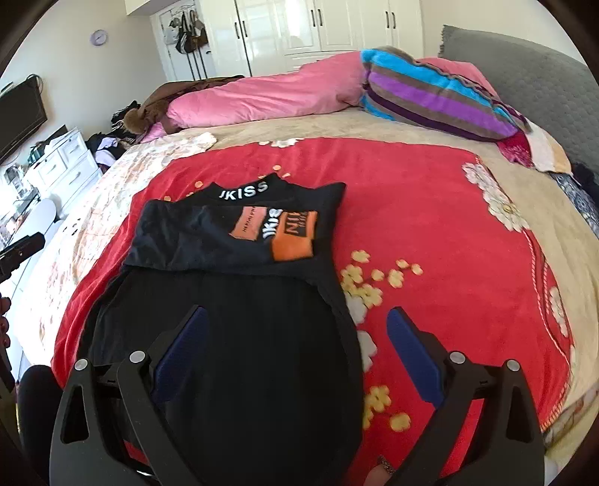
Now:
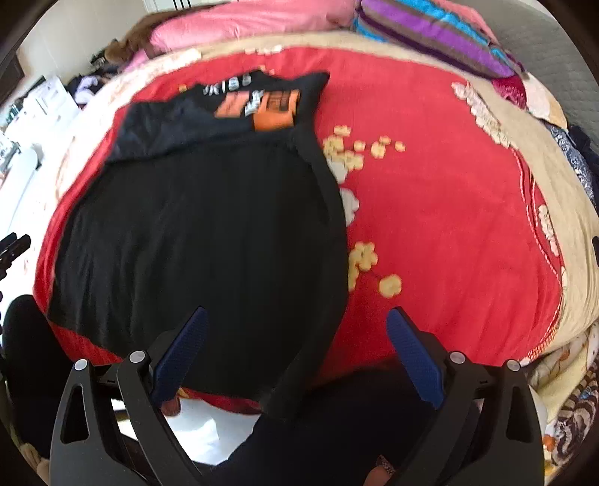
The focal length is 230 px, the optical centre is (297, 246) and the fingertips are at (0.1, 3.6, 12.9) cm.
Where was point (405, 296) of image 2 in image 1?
[413, 429]
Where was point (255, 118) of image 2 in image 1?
[273, 246]
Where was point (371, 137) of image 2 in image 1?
[389, 263]
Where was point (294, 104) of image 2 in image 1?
[312, 228]
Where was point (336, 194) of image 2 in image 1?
[355, 339]
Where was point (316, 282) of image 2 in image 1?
[335, 426]
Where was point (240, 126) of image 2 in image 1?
[259, 255]
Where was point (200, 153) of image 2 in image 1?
[221, 277]
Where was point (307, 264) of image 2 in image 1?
[327, 410]
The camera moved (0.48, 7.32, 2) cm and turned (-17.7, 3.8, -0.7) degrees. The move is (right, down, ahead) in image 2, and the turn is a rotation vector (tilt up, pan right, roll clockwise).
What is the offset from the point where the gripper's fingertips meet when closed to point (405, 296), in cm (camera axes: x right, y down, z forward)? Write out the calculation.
Same point in image 1: (413, 429)
Lens distortion: too large to triangulate
Depth by eye ≈ 16.5 cm
Right of the camera ≈ 8.5 cm
Down from the camera ≈ 4.0 cm
Offset = (right, down, depth) - fingertips = (8.5, 4.0, 16.5) - (0.1, 3.6, 12.9) = (8.4, 0.4, 3.6) cm
Between the fingers? no
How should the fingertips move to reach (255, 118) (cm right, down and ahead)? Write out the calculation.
Same point in image 1: (273, 246)
Lens distortion: too large to triangulate
Depth by eye ≈ 25.5 cm
Right of the camera ≈ -5.4 cm
Down from the camera ≈ -16.1 cm
Offset = (right, down, depth) - fingertips = (-5.4, -16.1, 25.5) - (0.1, 3.6, 12.9) = (-5.5, -19.7, 12.6) cm
Between the fingers? no
